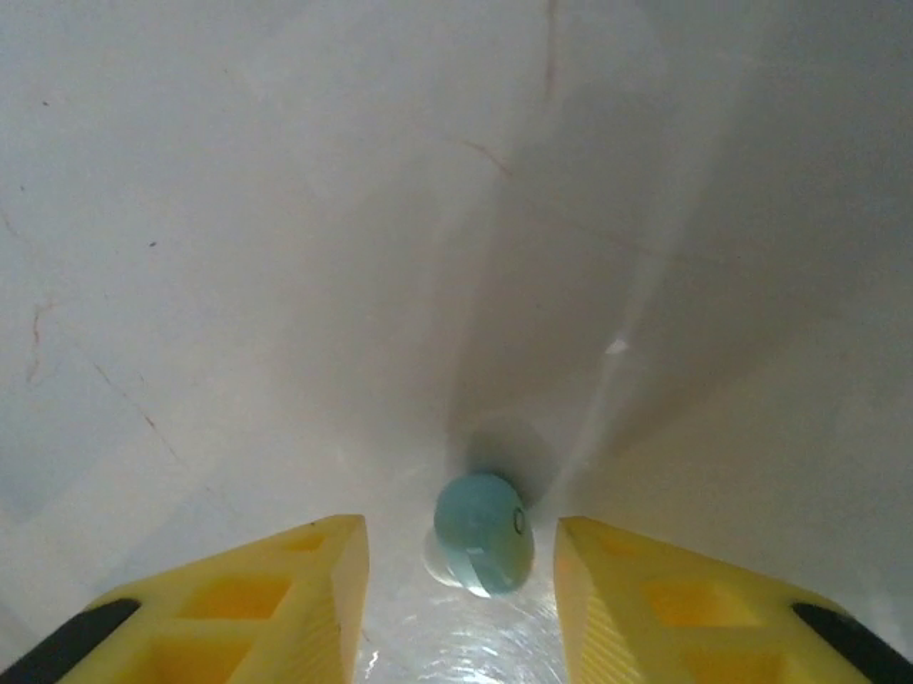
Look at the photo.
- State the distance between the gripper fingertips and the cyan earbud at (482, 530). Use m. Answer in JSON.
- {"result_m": 0.008}
